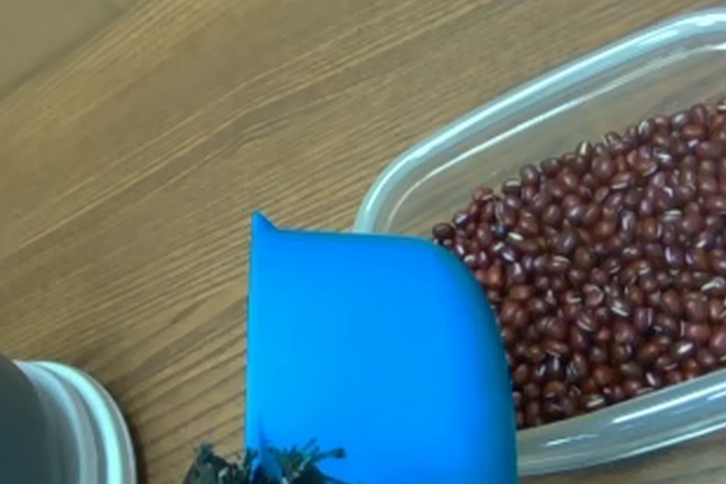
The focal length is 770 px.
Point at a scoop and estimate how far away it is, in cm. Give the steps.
Location: (379, 386)
Edge pixels: (247, 423), (512, 432)
Size in pixels = √((512 - 247)² + (432 - 423)²) = 265 px
Real size ≈ 4.3 cm
Depth = focal length × real size / size in pixels = 770 × 4.3 / 265 = 12.5 cm
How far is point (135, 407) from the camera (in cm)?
38.2
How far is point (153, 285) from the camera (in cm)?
41.2
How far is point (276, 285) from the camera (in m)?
0.136
